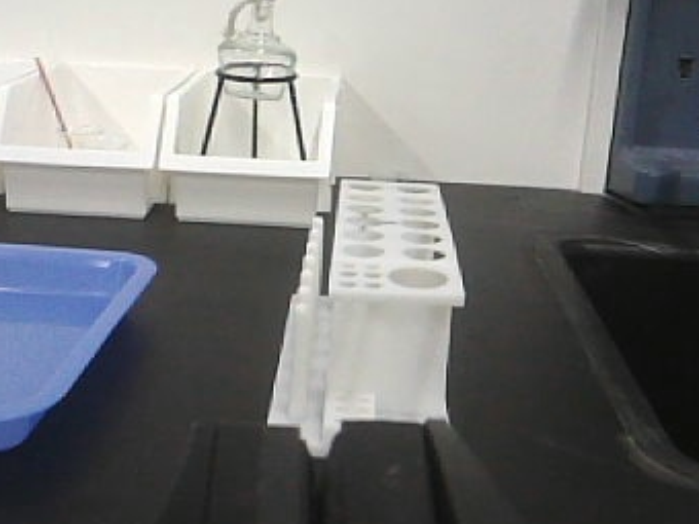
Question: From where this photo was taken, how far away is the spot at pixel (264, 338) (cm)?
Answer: 68.4 cm

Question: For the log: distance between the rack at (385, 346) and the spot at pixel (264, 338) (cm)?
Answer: 15.9 cm

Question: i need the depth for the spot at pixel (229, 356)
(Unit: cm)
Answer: 65.2 cm

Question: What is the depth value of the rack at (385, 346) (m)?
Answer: 0.545 m

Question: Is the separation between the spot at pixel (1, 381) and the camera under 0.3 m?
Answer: no

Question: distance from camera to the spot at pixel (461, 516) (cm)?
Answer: 9.8 cm

